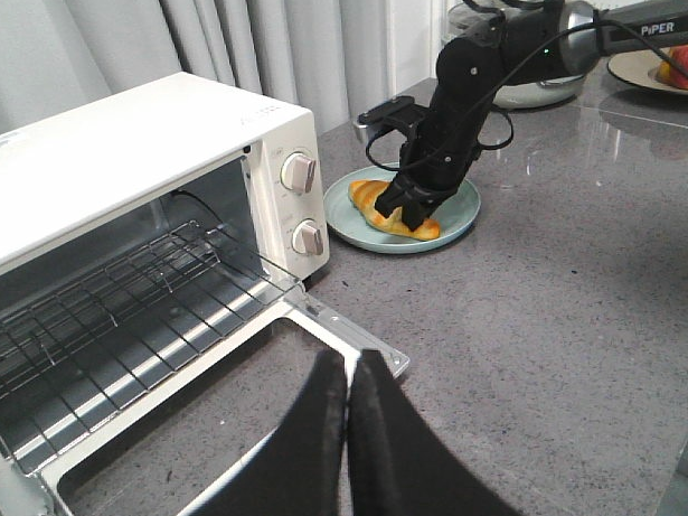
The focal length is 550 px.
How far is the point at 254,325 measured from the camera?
1.666ft

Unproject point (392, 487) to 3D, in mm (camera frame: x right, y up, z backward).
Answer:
(6, -27, -68)

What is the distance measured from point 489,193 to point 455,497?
692 millimetres

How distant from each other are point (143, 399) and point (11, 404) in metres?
0.107

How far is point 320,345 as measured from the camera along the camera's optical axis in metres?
0.514

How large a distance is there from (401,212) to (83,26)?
40.5cm

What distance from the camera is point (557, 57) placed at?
1.415ft

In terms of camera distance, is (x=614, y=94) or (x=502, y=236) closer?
(x=502, y=236)

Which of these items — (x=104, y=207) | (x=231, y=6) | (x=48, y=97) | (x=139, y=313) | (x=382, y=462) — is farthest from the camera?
(x=231, y=6)

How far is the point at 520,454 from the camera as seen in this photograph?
0.430 meters

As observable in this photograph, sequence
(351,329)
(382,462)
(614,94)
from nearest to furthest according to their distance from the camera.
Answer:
(382,462), (351,329), (614,94)

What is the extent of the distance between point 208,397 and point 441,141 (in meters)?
0.326

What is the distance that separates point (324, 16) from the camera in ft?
2.730

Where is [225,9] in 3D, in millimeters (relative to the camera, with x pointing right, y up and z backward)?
(-150, 314, -690)

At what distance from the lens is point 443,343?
1.722 ft

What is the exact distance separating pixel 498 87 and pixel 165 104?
30.2 centimetres

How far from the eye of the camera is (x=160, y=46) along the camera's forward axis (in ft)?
2.177

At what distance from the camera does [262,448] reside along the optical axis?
78mm

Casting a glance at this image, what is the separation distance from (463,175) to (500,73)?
0.467ft

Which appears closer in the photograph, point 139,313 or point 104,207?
point 104,207

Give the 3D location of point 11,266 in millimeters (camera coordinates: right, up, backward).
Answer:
(-206, -5, -348)

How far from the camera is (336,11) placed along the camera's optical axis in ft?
2.768
